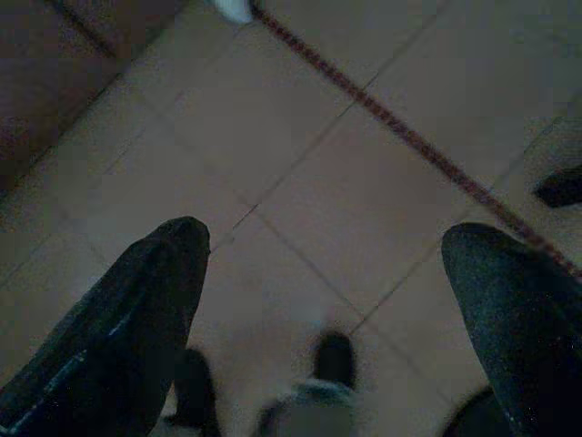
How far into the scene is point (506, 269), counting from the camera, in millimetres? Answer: 73 millimetres.
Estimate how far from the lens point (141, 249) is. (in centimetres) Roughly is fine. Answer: 8 centimetres.
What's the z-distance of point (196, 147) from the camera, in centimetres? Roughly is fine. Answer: 76 centimetres.
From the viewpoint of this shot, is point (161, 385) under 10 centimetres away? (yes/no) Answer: Yes.
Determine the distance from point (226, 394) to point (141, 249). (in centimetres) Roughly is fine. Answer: 67 centimetres.
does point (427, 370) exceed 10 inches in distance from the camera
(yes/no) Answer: Yes.
